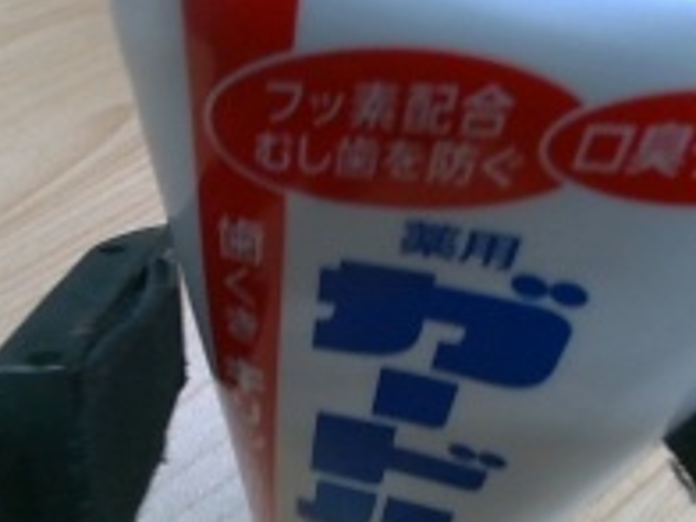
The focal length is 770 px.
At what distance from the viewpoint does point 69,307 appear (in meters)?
0.079

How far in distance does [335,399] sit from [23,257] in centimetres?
17.1

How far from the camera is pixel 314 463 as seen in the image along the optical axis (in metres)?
0.068

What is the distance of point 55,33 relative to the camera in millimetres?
258

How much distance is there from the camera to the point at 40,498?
7.2 cm

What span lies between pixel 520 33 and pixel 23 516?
0.208ft

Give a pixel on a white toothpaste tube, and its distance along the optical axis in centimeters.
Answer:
[509,168], 4.1 centimeters

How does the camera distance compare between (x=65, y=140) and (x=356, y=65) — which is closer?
(x=356, y=65)

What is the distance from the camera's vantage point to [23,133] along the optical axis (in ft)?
0.759

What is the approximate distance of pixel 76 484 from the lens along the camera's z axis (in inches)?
2.83

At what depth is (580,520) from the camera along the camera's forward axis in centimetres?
17.6

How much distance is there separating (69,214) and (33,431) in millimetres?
156

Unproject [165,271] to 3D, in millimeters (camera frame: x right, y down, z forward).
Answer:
(-21, 1, 89)

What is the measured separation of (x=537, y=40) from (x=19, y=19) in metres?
0.267

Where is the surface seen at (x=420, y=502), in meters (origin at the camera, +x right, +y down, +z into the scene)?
(0.006, 0.021, 0.068)

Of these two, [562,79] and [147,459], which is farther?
[147,459]

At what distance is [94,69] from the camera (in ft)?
0.815

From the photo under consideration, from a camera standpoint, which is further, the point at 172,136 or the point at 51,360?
the point at 51,360
